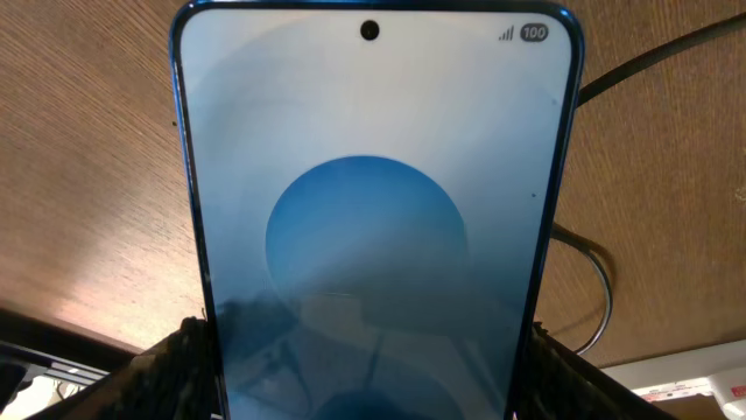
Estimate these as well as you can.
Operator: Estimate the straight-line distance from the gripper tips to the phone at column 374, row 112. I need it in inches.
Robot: I'd put it at 2.3 in.
